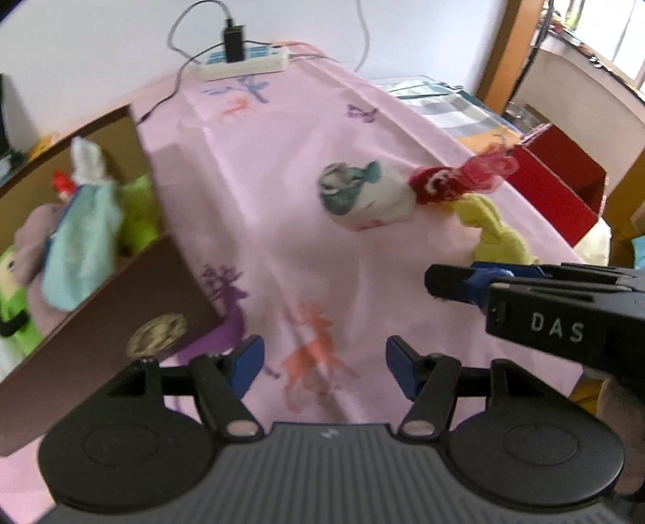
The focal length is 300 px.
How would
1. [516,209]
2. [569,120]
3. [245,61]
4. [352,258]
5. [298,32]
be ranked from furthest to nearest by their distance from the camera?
1. [569,120]
2. [298,32]
3. [245,61]
4. [516,209]
5. [352,258]

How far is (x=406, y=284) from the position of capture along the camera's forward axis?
0.818 ft

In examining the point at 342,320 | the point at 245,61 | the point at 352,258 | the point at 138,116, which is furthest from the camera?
the point at 245,61

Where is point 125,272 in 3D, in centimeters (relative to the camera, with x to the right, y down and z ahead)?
(-9.5, 0.2, 11.4)

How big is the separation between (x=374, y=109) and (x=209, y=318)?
1.216 ft

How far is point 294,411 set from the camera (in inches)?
7.40

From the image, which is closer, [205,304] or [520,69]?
[205,304]

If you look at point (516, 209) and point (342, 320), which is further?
point (516, 209)

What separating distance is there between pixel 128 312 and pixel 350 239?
0.191 meters

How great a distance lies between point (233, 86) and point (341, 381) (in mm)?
481

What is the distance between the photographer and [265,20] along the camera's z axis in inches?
18.42

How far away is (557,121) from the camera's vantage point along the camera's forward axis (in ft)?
5.483

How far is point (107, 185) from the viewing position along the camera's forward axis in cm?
16.3

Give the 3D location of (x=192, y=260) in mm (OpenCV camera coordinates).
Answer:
(-124, -7, 246)

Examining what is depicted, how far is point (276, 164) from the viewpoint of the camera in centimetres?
31.5

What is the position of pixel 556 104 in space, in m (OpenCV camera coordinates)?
(1.729, -1.270, 1.572)

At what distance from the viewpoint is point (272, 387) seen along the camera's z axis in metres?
0.196

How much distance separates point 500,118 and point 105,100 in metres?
0.908

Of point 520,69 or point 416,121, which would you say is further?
point 520,69

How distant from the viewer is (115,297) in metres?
0.117

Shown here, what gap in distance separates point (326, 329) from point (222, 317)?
79mm

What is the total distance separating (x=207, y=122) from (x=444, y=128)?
0.474m

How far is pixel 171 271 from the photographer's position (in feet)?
0.459
